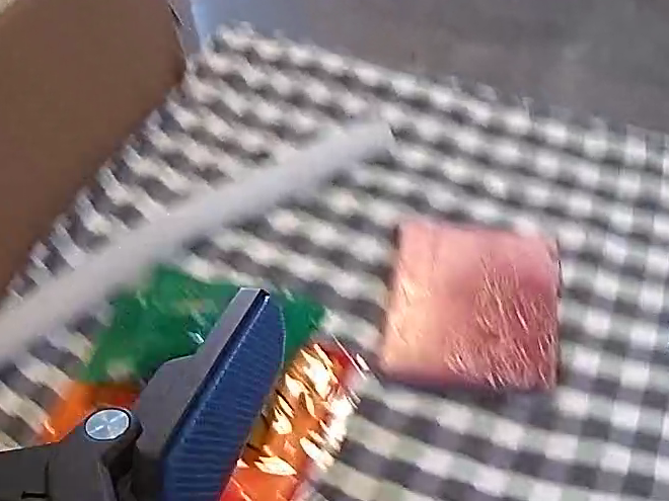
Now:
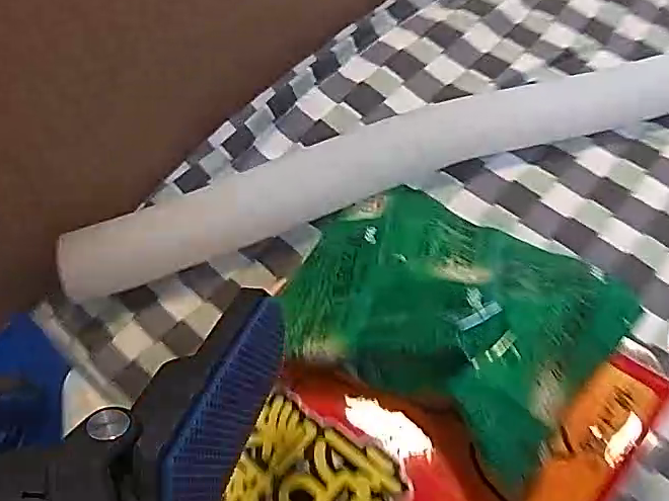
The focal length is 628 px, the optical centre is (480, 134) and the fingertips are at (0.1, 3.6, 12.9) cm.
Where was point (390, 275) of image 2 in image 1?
[155, 322]
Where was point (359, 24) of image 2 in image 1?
[113, 159]
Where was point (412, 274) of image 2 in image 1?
[167, 318]
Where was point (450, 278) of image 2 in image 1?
[189, 315]
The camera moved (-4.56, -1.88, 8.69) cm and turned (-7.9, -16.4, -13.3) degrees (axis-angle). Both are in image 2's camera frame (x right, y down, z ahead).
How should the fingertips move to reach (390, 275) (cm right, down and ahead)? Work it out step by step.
In image 1: (155, 322)
Lens distortion: too large to triangulate
Estimated depth ~ 15.0 cm
Right of the camera = (x - centre x) * depth / focal length = (390 - 480) * 15.0 / 628 = -2.1 cm
Down from the camera = (y - centre y) * depth / focal length = (275 - 134) * 15.0 / 628 = 3.4 cm
Offset = (right, down, depth) - fingertips = (-2.1, 3.4, 15.0) - (0.1, 3.6, 12.9) = (-2.2, -0.2, 2.1) cm
Between the fingers? no
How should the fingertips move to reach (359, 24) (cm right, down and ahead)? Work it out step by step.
In image 1: (113, 159)
Lens distortion: too large to triangulate
Estimated depth ~ 20.9 cm
Right of the camera = (x - centre x) * depth / focal length = (359 - 480) * 20.9 / 628 = -4.0 cm
Down from the camera = (y - centre y) * depth / focal length = (24 - 134) * 20.9 / 628 = -3.7 cm
Offset = (right, down, depth) - fingertips = (-4.0, -3.7, 20.9) - (0.1, 3.6, 12.9) = (-4.1, -7.3, 8.0) cm
Between the fingers? no
